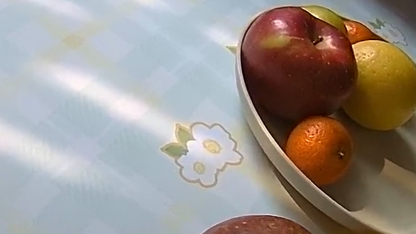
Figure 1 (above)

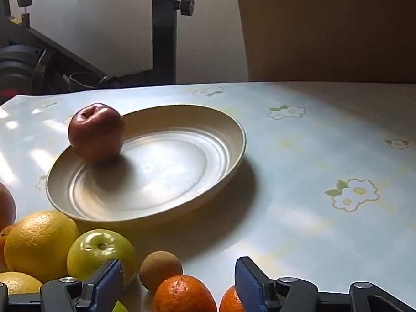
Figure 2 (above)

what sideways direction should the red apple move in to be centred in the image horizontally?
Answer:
right
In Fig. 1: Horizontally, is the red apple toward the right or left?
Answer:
right
